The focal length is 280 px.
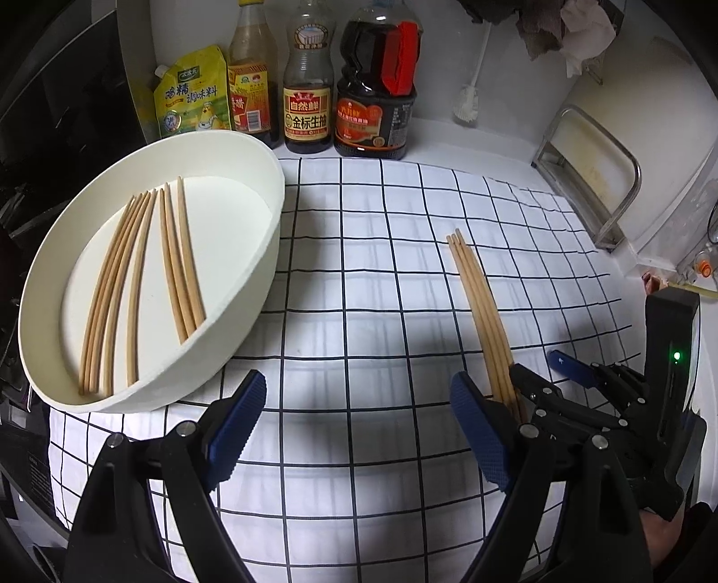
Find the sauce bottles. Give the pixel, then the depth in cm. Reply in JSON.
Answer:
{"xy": [309, 89], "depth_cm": 24.8}

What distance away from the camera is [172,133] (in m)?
0.286

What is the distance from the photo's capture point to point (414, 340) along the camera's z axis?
0.690ft

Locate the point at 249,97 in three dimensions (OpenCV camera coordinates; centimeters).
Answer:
(-13.2, -24.9, 24.7)

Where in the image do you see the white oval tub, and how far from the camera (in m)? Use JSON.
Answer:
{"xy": [148, 278], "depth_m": 0.187}

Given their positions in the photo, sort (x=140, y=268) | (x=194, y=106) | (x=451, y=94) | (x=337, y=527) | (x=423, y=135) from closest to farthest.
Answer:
1. (x=337, y=527)
2. (x=140, y=268)
3. (x=194, y=106)
4. (x=451, y=94)
5. (x=423, y=135)

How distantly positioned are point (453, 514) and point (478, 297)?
18.3 cm

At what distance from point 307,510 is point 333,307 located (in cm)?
15.3

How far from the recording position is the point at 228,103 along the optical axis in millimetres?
284

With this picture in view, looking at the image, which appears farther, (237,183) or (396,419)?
(237,183)

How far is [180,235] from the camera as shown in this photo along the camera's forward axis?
0.214 metres

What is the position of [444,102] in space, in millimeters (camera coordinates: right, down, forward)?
(134, -310, 331)

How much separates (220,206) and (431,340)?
231mm

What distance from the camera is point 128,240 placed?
19.9cm

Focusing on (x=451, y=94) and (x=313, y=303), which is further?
(x=451, y=94)

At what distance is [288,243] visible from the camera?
0.807 feet

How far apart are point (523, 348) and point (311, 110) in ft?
1.141

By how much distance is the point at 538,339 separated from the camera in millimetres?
220

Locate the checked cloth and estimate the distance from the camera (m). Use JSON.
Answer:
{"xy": [381, 278], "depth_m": 0.235}

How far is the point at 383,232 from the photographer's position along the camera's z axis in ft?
0.862
